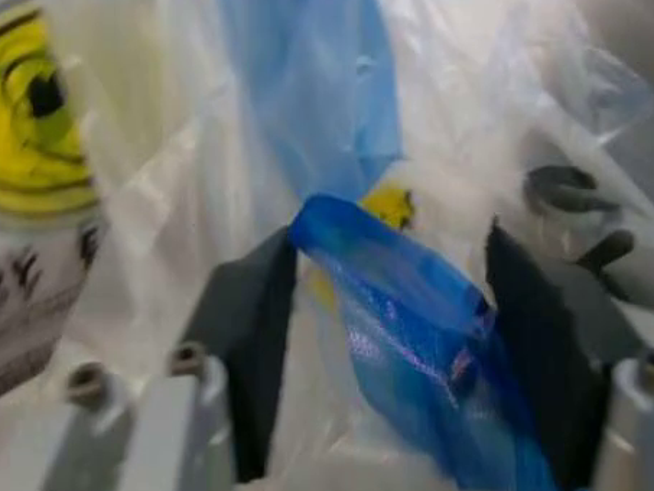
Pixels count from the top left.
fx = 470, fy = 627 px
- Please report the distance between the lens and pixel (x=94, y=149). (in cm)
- 21.2 cm from the camera.
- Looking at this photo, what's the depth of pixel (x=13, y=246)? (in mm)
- About 208 mm.
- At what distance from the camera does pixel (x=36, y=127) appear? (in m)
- Approximately 0.194 m.
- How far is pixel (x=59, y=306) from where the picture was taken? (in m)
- I'd say 0.241 m.
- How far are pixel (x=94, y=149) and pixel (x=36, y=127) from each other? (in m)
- I'd say 0.023 m.
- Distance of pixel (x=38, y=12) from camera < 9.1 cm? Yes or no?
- no
